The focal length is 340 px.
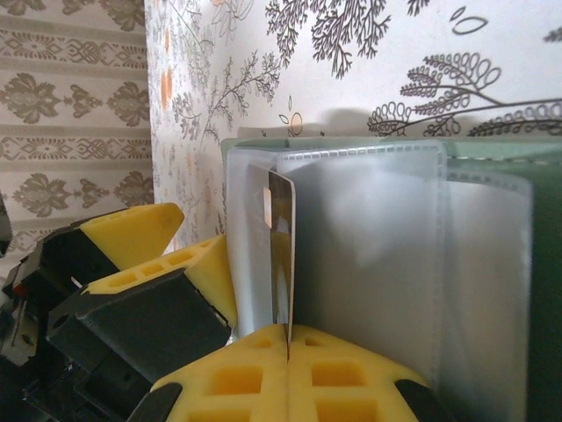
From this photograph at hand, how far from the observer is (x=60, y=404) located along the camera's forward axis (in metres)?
0.13

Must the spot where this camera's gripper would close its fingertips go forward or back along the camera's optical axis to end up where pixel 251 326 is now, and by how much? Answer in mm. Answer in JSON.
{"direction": "forward", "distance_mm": 44}

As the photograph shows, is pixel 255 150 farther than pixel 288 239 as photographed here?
Yes

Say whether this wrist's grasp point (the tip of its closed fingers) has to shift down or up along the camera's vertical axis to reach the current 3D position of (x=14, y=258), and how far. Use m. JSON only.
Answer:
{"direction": "down", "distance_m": 0.037}

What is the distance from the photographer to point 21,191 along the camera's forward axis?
19.88 inches

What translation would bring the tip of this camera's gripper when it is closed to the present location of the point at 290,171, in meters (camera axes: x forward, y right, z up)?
(0.005, 0.001, 0.047)

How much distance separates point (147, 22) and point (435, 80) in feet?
1.55

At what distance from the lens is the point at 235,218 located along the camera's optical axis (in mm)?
137

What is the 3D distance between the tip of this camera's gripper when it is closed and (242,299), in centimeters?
5.0

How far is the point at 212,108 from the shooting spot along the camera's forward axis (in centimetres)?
20.0

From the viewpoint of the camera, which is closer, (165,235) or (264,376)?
(264,376)

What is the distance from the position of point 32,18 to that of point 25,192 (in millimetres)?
244

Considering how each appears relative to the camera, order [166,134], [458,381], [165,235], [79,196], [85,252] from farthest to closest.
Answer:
[79,196]
[166,134]
[165,235]
[85,252]
[458,381]

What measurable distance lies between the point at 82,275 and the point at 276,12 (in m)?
0.20

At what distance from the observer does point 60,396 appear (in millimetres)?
132

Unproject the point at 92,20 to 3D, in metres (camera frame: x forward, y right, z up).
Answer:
(0.494, -0.279, 0.277)

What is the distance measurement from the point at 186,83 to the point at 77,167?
1.213 ft

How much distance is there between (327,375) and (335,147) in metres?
0.05

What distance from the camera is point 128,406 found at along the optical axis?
0.13m

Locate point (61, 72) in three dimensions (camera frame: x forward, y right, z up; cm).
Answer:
(49.3, -32.4, 20.1)

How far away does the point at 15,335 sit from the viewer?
0.441ft

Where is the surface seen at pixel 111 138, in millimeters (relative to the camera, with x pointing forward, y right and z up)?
(543, -275, 115)

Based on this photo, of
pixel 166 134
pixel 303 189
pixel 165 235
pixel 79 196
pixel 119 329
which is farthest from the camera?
pixel 79 196

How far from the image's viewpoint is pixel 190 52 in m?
0.24

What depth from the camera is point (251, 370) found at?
7.1 cm

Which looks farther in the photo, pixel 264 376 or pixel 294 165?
pixel 294 165

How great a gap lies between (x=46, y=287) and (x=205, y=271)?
0.09 meters
